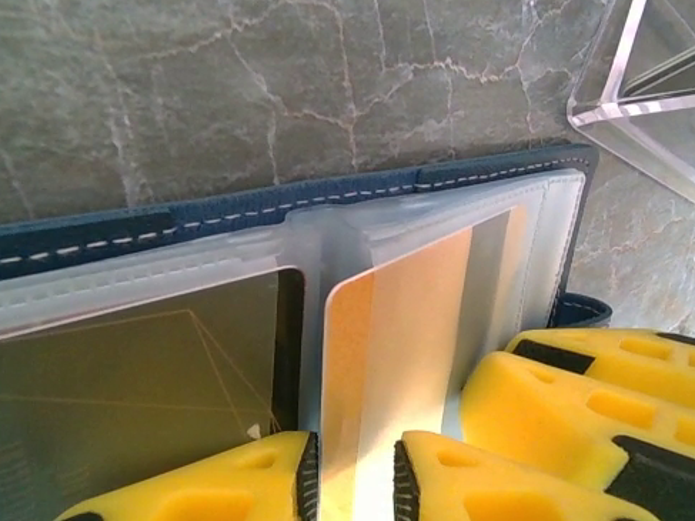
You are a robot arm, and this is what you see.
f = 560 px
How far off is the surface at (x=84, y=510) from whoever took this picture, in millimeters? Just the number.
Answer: 65
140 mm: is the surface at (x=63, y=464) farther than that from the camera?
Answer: no
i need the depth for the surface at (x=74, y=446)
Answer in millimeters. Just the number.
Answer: 67
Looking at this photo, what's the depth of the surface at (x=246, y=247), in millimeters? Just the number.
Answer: 74
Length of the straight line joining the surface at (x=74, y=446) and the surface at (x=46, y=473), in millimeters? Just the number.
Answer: 4
